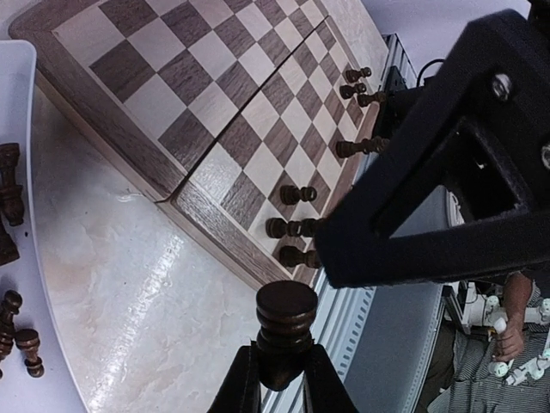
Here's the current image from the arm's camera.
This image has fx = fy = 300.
Input: Please tell me the depth of the board @ (216, 95) as seen from the camera.
Output: 19.4 centimetres
Input: Depth check: which is nearer the camera, pixel (110, 351) or the white tray @ (17, 129)?
Output: the white tray @ (17, 129)
Input: Determine whether pixel (233, 152) is located at a distance greater than 40 centimetres from the camera. Reply YES or NO.
Output: NO
Input: For pixel (457, 339) and pixel (461, 396), whose distance to the camera is larger?
Output: pixel (457, 339)
Input: Determine the distance from the board @ (216, 95) to the white tray @ (17, 129).
Output: 12.9 centimetres
Input: Range to pixel (165, 182)?
Output: 16.8 centimetres
